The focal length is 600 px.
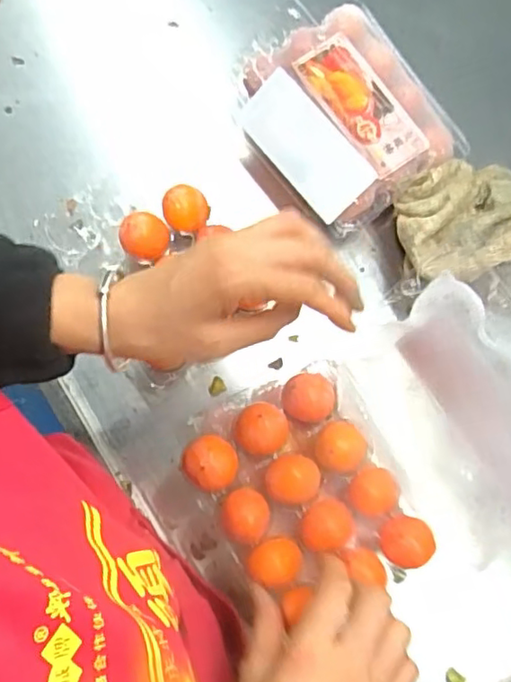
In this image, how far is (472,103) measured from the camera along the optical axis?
671 millimetres

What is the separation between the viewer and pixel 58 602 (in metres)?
0.200

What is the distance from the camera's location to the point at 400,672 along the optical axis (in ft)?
1.164

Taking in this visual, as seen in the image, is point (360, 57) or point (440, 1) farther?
point (440, 1)

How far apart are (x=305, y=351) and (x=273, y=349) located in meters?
0.031

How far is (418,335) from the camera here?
0.432m

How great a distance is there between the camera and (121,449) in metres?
0.537

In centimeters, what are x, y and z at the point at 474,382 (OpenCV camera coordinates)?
(15.1, 3.0, 41.5)

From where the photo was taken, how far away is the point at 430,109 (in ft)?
1.995

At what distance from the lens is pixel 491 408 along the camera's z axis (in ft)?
1.351

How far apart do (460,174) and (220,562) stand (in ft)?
1.302

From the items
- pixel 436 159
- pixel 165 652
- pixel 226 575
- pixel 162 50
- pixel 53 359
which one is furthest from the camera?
pixel 162 50

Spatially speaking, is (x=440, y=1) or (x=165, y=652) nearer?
(x=165, y=652)

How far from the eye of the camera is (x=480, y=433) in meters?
0.427

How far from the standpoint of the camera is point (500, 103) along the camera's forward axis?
2.220ft

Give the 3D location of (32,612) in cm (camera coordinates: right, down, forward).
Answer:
(-7.5, 9.1, 19.0)

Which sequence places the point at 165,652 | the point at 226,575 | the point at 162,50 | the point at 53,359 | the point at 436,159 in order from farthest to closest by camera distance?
the point at 162,50 > the point at 436,159 > the point at 226,575 > the point at 53,359 > the point at 165,652

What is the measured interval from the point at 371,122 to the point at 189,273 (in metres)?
0.312

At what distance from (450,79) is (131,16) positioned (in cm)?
33.6

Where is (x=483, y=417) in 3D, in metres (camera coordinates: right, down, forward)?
(0.160, 0.055, 0.420)

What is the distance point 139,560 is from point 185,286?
0.151m

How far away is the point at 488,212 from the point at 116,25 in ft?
1.373

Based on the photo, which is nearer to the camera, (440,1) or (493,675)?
(493,675)
